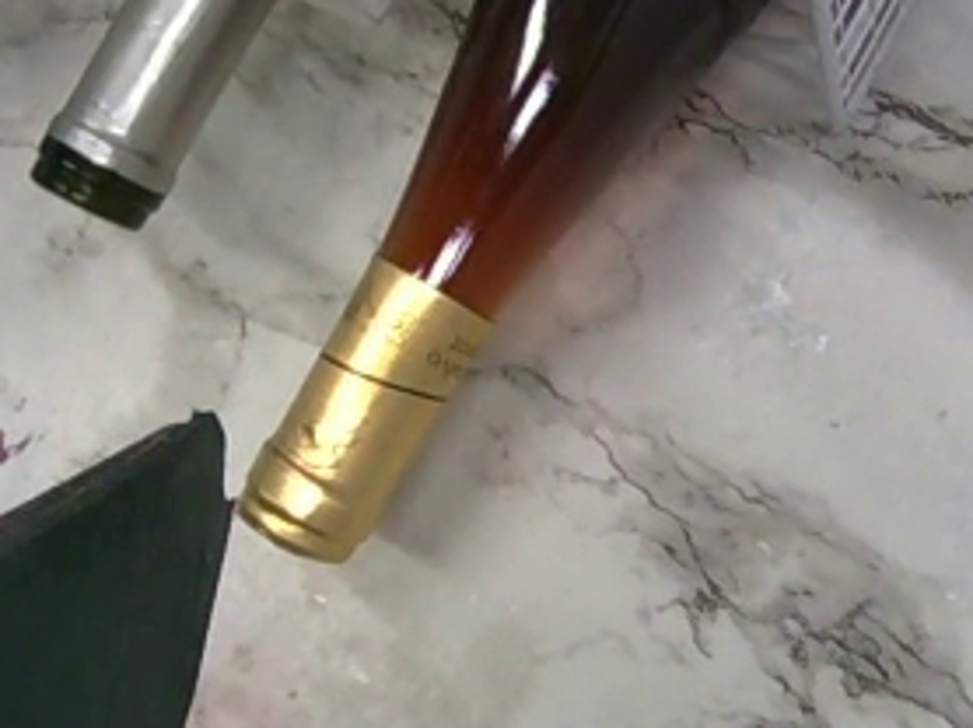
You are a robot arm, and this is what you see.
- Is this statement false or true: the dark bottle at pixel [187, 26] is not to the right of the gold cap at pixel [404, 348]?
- True
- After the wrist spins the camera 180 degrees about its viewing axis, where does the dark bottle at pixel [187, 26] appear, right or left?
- Right
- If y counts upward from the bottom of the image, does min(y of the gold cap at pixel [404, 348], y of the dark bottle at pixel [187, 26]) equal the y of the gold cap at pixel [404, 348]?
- Yes
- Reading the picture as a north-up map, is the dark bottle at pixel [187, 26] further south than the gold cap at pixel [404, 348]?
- No
